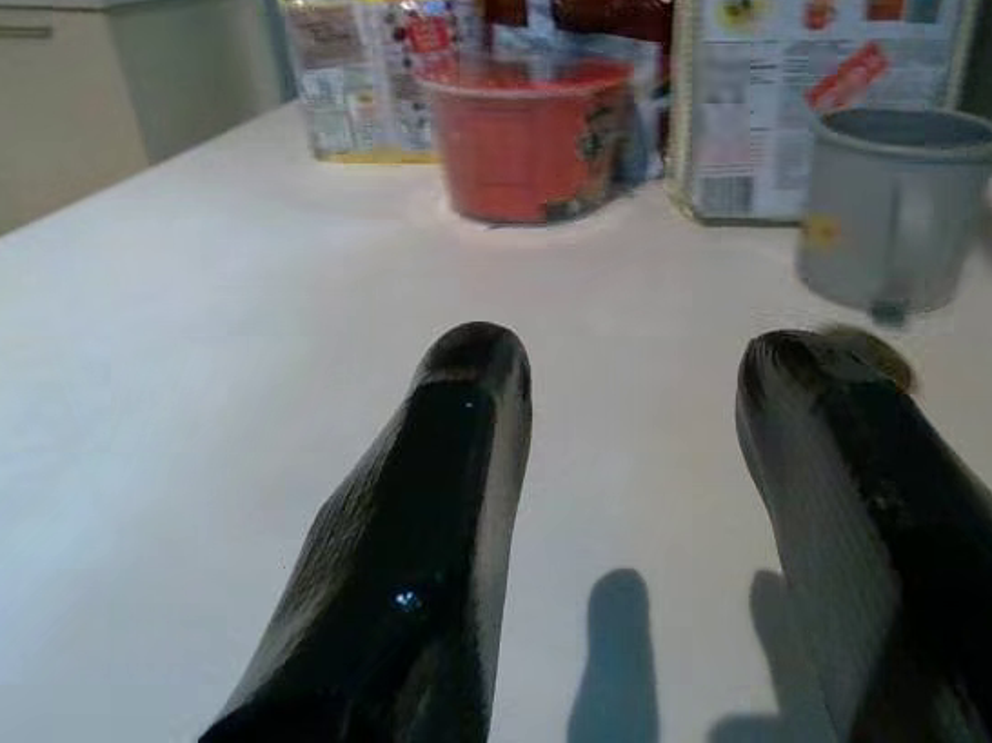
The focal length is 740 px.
* **true width of the grey mug @ (898, 209) (meters):** 0.07
* **depth reading for the table @ (213, 346) (meters):** 0.32
* **distance between the printed carton @ (836, 33) and the grey mug @ (898, 209) (meters):** 0.12
